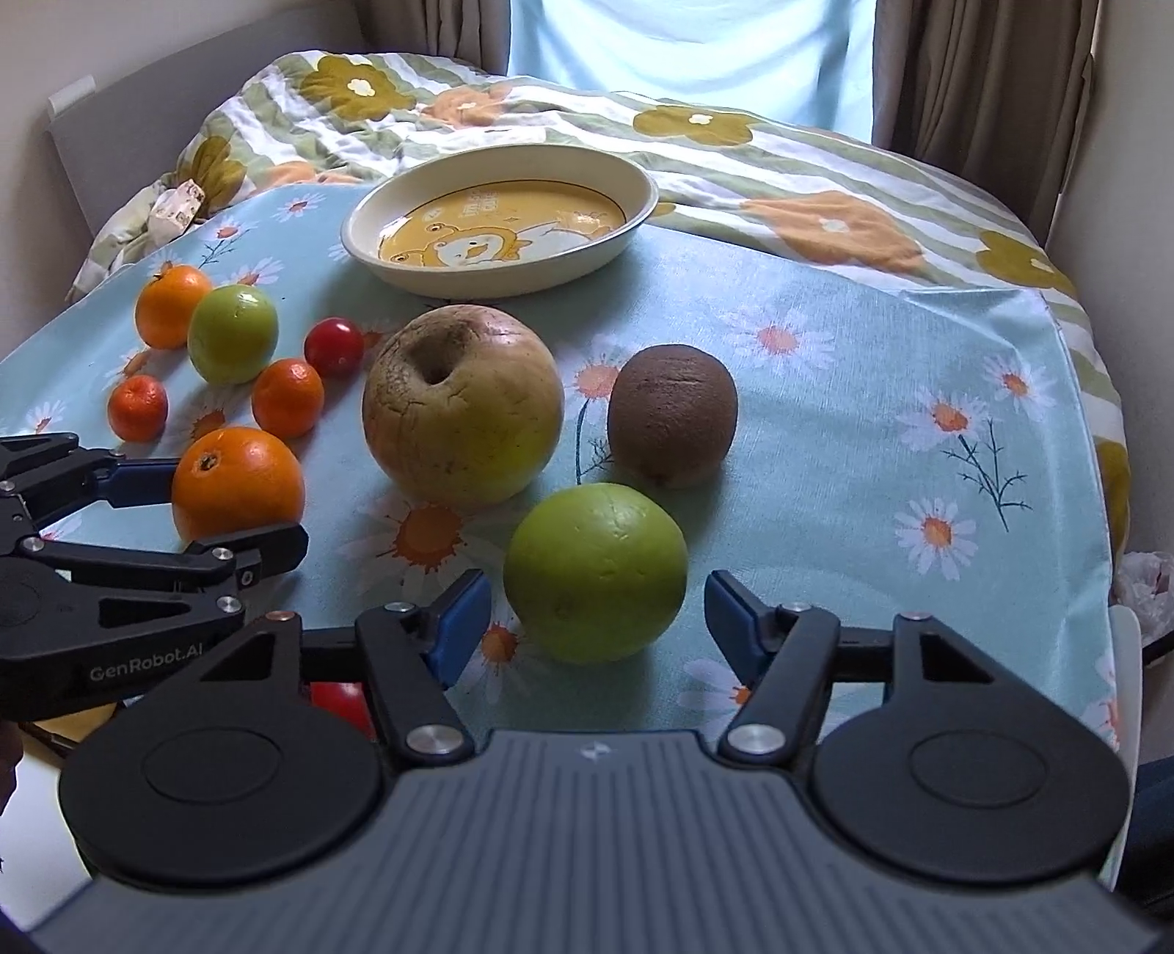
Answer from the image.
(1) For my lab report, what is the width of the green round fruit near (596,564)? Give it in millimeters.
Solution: 44
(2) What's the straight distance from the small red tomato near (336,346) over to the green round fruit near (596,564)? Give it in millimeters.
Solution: 188
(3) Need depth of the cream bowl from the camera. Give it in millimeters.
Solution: 352
